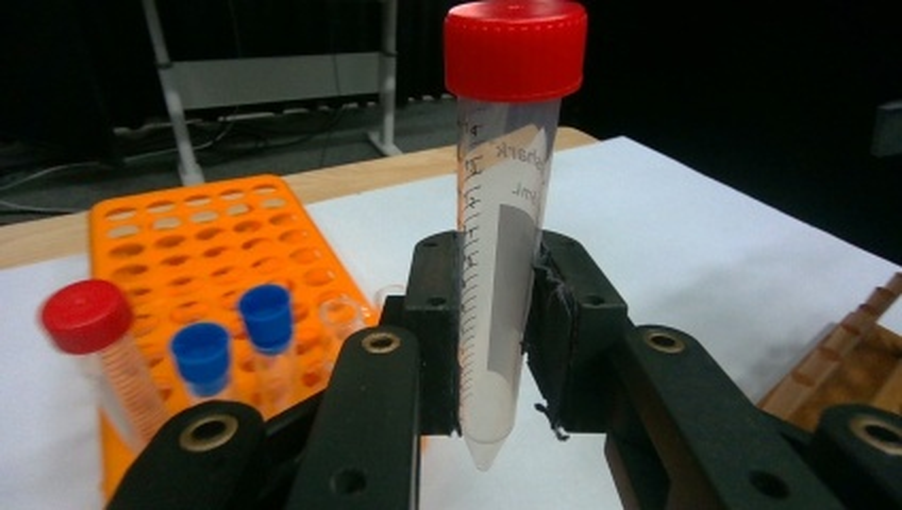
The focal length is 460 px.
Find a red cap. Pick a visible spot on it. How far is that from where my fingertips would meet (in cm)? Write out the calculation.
Where the fingertips would meet: at (490, 286), depth ≈ 11.4 cm
Red cap: at (515, 39), depth ≈ 5.8 cm
Forward = object depth - fingertip depth = 5.8 - 11.4 = -5.6 cm
Right of the fingertips ≈ -0.1 cm
Down from the fingertips ≈ -3.5 cm
Distance = sqrt(forward^2 + right^2 + down^2) = sqrt((-5.6)^2 + (-0.1)^2 + (-3.5)^2) = 6.6 cm
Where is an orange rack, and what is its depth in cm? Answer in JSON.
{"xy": [196, 243], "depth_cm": 27.9}
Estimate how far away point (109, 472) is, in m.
0.17
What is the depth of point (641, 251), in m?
0.41
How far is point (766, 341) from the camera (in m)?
0.34
